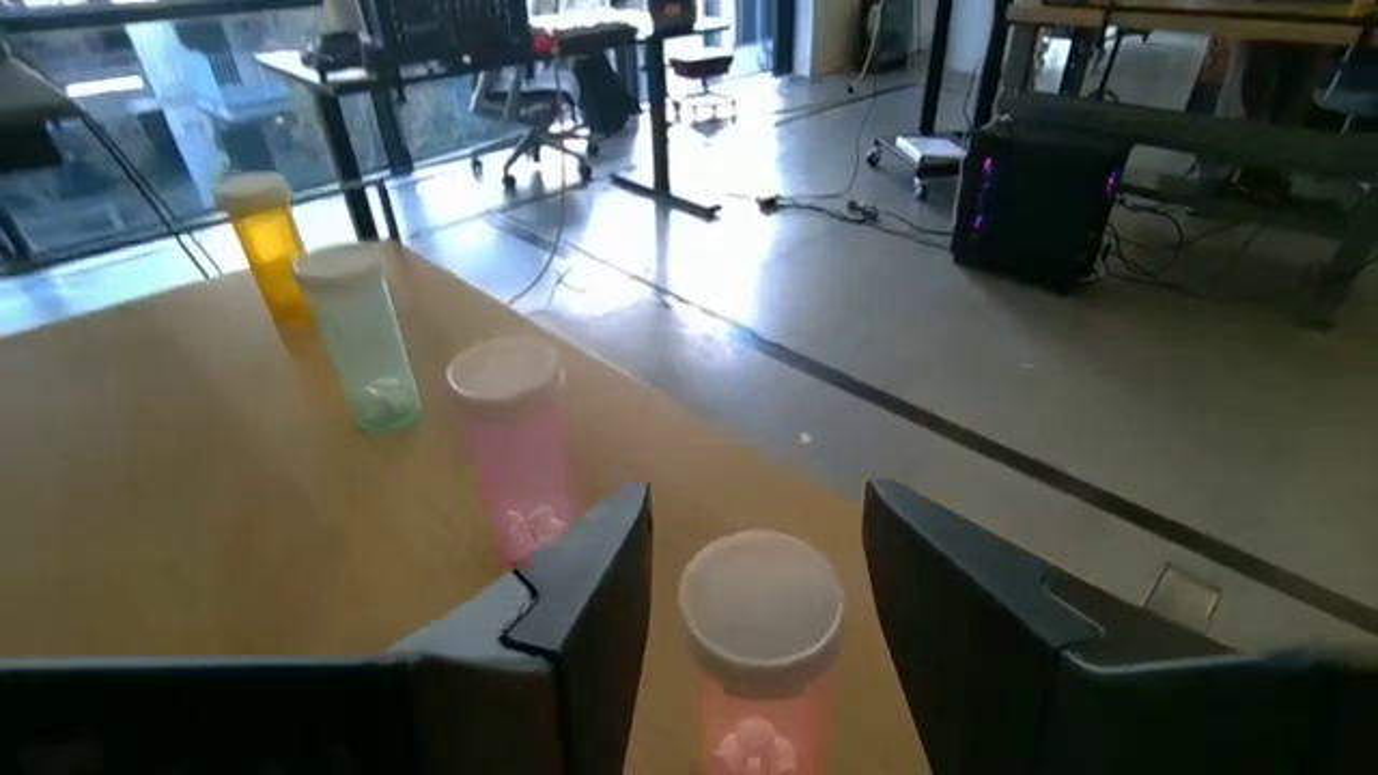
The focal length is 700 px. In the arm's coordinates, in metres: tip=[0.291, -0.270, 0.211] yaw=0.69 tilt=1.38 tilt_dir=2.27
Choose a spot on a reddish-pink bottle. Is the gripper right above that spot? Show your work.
Reddish-pink bottle: at (758, 644)
Where the gripper would land: (769, 558)
Error right in the image ≈ -0.002 m
Error up in the image ≈ -0.017 m
Image right, in the arm's axes = (cos(yaw), sin(yaw)) = (cos(0.69), sin(0.69)) = (0.771, 0.637)
Image up, in the arm's axes = (-sin(yaw), cos(yaw)) = (-0.637, 0.771)
Move = error right × image right + error up × image up = -0.002 × (0.771, 0.637) + (-0.017) × (-0.637, 0.771) = (0.009, -0.014) m
New position = tip + move = (0.291, -0.270) + (0.009, -0.014) = (0.300, -0.284) m
Distance to move = √(0.009² + (-0.014)²) = 0.017 m
Lined up (within 0.02 m)? 0.017 < 0.02, so yes
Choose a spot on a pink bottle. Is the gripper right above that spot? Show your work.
Pink bottle: at (513, 440)
Where the gripper would land: (769, 558)
Error right in the image ≈ -0.056 m
Error up in the image ≈ 0.051 m
Image right, in the arm's axes = (cos(yaw), sin(yaw)) = (cos(0.69), sin(0.69)) = (0.771, 0.637)
Image up, in the arm's axes = (-sin(yaw), cos(yaw)) = (-0.637, 0.771)
Move = error right × image right + error up × image up = -0.056 × (0.771, 0.637) + 0.051 × (-0.637, 0.771) = (-0.076, 0.004) m
New position = tip + move = (0.291, -0.270) + (-0.076, 0.004) = (0.215, -0.266) m
Distance to move = √((-0.076)² + 0.004²) = 0.076 m
Lined up (within 0.02 m)? 0.076 ≥ 0.02, so no
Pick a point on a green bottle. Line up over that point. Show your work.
Green bottle: at (362, 334)
Where the gripper would land: (769, 558)
Error right in the image ≈ -0.124 m
Error up in the image ≈ 0.119 m
Image right, in the arm's axes = (cos(yaw), sin(yaw)) = (cos(0.69), sin(0.69)) = (0.771, 0.637)
Image up, in the arm's axes = (-sin(yaw), cos(yaw)) = (-0.637, 0.771)
Move = error right × image right + error up × image up = -0.124 × (0.771, 0.637) + 0.119 × (-0.637, 0.771) = (-0.171, 0.013) m
New position = tip + move = (0.291, -0.270) + (-0.171, 0.013) = (0.120, -0.257) m
Distance to move = √((-0.171)² + 0.013²) = 0.171 m
Lined up before the move (within 0.02 m)? 0.171 ≥ 0.02, so no
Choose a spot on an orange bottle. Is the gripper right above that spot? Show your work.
Orange bottle: at (268, 244)
Where the gripper would land: (769, 558)
Error right in the image ≈ -0.198 m
Error up in the image ≈ 0.200 m
Image right, in the arm's axes = (cos(yaw), sin(yaw)) = (cos(0.69), sin(0.69)) = (0.771, 0.637)
Image up, in the arm's axes = (-sin(yaw), cos(yaw)) = (-0.637, 0.771)
Move = error right × image right + error up × image up = -0.198 × (0.771, 0.637) + 0.200 × (-0.637, 0.771) = (-0.280, 0.028) m
New position = tip + move = (0.291, -0.270) + (-0.280, 0.028) = (0.011, -0.242) m
Distance to move = √((-0.280)² + 0.028²) = 0.281 m
Lined up (within 0.02 m)? 0.281 ≥ 0.02, so no
